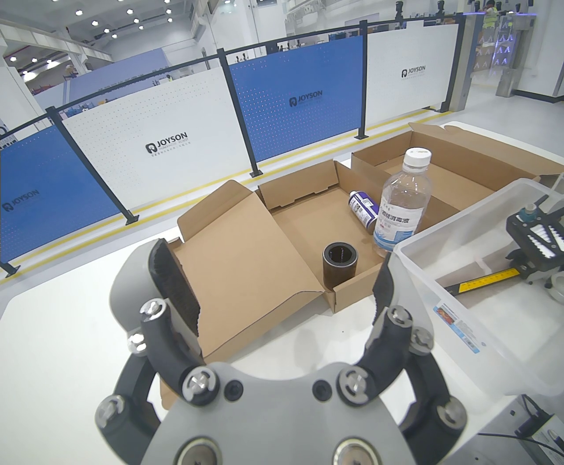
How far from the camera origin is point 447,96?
9.067 ft

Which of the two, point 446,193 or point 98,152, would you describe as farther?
point 98,152

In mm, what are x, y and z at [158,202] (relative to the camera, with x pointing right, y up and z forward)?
(-1367, 457, 2376)

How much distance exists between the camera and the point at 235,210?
478 millimetres

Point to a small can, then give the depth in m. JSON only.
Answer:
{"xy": [361, 207], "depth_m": 0.421}

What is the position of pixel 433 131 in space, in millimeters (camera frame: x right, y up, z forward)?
(429, 306, 559)

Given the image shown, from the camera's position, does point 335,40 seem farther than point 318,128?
No

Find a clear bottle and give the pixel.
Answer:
[402,211]

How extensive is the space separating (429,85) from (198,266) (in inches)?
146.34

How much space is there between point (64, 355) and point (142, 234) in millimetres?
1975

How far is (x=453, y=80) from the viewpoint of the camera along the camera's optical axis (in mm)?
2620

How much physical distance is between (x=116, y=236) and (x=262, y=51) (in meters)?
2.33

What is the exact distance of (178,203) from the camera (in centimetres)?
232.1

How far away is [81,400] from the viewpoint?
0.29 meters

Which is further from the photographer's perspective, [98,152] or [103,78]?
[103,78]

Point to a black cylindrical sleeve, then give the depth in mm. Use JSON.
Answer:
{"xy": [339, 263], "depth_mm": 299}

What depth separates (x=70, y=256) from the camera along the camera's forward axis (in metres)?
2.07

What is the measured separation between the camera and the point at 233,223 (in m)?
0.45

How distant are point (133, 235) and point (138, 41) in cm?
269.9

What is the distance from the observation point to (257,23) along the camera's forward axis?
7.349 feet
